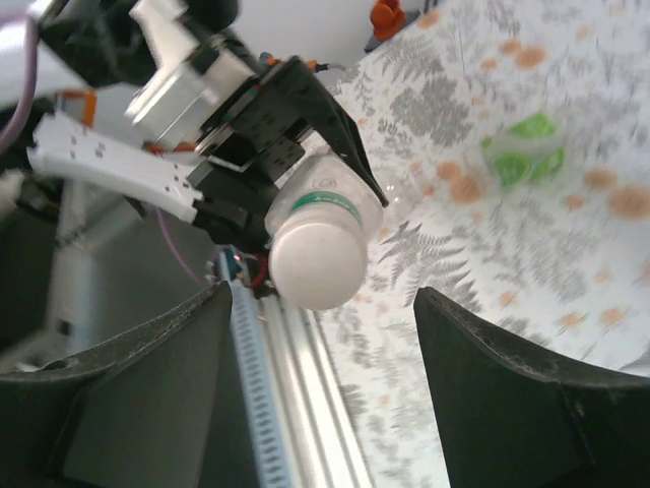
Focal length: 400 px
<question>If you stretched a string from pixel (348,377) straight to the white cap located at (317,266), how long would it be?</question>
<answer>About 36.0 cm.</answer>
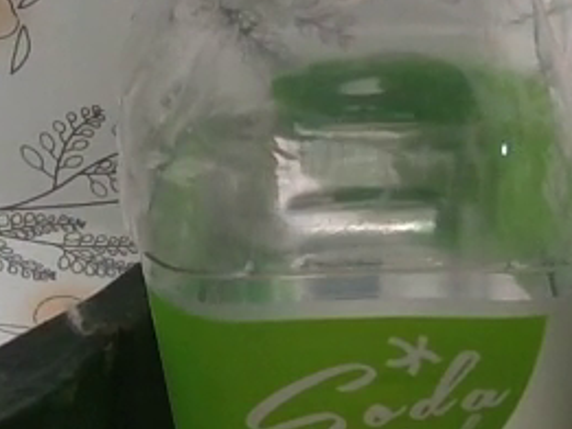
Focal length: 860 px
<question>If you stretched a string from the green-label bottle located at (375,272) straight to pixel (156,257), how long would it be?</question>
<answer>About 2.3 cm.</answer>
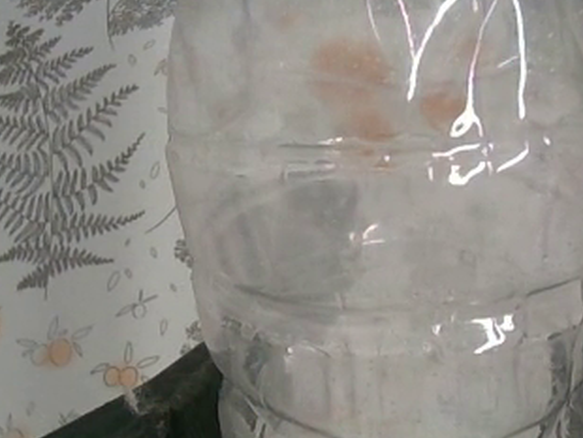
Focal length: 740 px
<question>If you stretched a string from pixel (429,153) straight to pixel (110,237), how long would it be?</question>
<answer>About 32.5 cm.</answer>
